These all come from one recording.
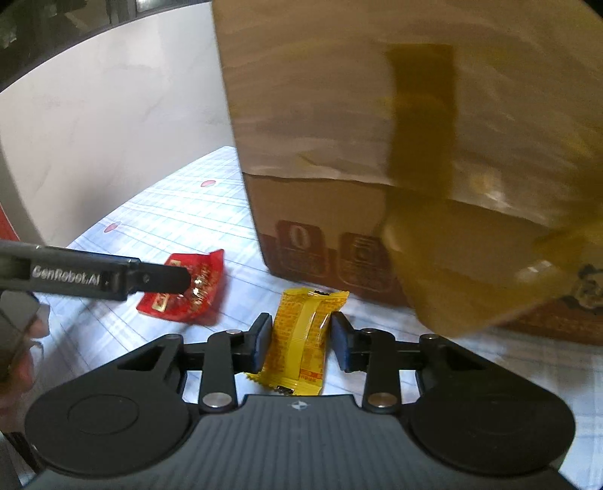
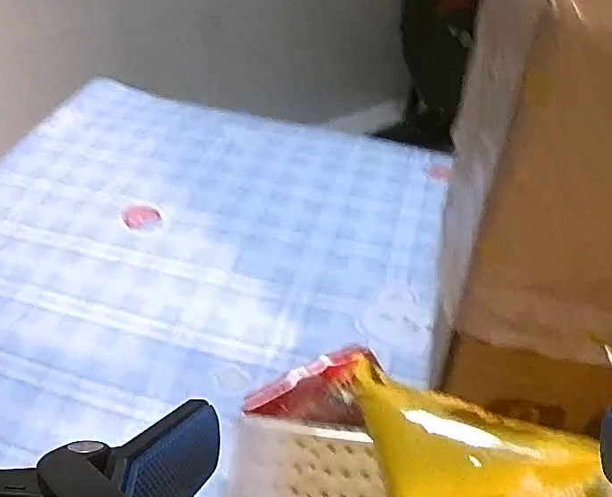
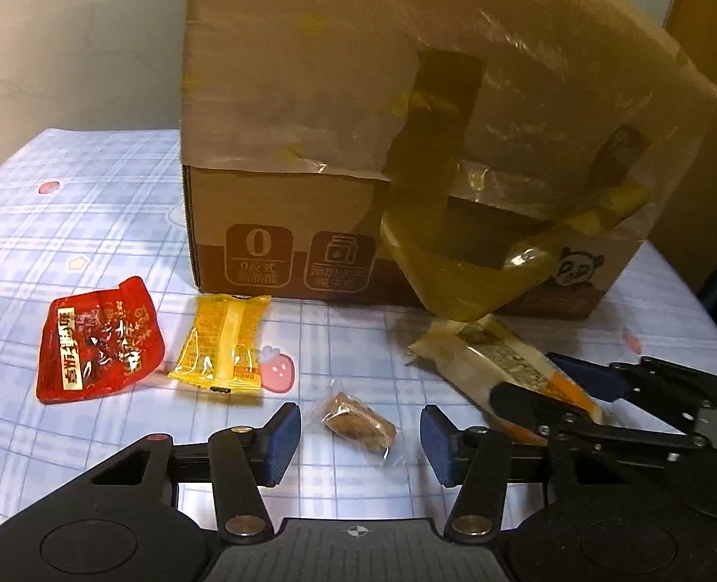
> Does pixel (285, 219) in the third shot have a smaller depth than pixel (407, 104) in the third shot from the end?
No.
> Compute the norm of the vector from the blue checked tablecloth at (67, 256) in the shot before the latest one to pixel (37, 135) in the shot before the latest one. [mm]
170
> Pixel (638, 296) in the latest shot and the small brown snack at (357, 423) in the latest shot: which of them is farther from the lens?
pixel (638, 296) in the latest shot
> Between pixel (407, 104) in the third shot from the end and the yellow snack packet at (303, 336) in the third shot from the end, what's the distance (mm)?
107
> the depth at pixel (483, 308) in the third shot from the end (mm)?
122
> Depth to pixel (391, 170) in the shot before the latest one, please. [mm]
503
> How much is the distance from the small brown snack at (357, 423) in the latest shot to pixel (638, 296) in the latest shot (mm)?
351
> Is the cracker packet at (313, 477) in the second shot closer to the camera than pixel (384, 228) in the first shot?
No.
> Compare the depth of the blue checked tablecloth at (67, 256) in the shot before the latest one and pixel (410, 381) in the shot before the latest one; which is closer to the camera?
pixel (410, 381) in the shot before the latest one
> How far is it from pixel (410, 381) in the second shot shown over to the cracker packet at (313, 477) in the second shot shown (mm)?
96
